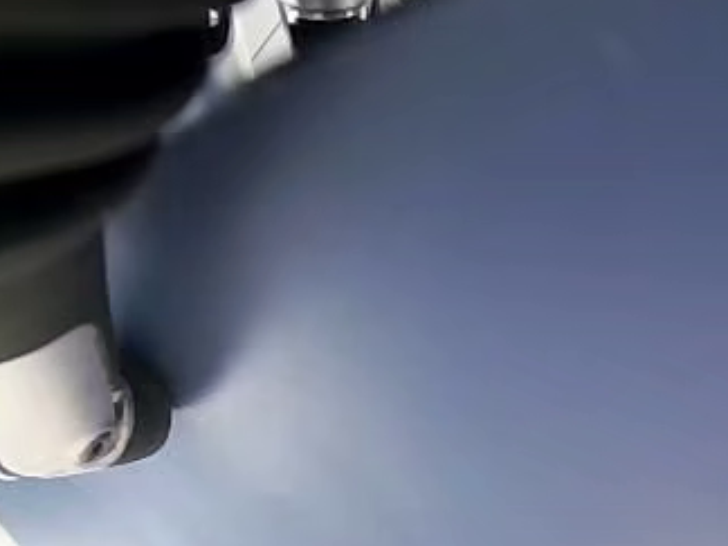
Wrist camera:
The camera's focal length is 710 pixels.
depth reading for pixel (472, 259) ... 100 mm.
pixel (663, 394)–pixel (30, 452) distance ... 95 mm.
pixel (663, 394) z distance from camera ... 100 mm.
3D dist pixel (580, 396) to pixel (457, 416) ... 21 mm.
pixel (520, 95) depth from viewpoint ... 86 mm.
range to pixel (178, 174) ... 105 mm.
